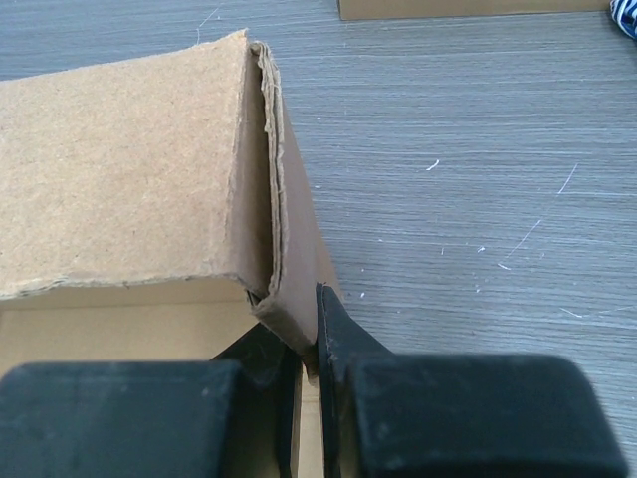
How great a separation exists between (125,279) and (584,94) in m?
0.351

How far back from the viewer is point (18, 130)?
0.083 metres

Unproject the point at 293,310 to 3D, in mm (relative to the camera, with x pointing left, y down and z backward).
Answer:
(4, 14, -81)

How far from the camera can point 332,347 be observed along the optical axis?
0.086m

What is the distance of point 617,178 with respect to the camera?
26.7 cm

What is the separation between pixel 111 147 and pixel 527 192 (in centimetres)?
27.6

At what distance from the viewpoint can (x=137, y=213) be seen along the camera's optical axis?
0.215 feet

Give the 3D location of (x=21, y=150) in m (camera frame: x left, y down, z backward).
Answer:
(0.060, -0.019, -0.079)

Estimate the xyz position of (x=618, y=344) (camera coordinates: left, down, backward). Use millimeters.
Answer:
(-184, 60, -233)

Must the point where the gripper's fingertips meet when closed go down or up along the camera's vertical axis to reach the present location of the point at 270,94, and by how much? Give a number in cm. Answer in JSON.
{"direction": "up", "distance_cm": 5.0}

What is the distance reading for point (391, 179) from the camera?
294mm

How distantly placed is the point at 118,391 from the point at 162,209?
0.125 feet

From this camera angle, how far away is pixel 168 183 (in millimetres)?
68

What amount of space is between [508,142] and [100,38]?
41.1 cm

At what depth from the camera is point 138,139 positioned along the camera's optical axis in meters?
0.074

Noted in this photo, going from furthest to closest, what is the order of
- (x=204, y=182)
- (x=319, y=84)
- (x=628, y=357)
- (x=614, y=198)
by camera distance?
(x=319, y=84) → (x=614, y=198) → (x=628, y=357) → (x=204, y=182)

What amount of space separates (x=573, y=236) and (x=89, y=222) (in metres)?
0.286

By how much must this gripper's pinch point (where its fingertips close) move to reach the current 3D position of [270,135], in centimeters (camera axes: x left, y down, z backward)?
(0.7, -4.1, 6.6)

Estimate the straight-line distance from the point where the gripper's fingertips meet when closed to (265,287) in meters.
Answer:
0.078

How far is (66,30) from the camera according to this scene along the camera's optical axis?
1.372 ft

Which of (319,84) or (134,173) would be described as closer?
(134,173)

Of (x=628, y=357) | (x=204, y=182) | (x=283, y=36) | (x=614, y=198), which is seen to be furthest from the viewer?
(x=283, y=36)

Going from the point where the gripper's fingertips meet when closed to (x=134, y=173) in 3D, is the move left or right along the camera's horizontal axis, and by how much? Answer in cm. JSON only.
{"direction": "left", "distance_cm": 3.0}

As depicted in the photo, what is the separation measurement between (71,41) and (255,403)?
0.500m

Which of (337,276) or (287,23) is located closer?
(337,276)

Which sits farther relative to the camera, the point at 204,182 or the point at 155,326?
the point at 155,326

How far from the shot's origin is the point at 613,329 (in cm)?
23.5
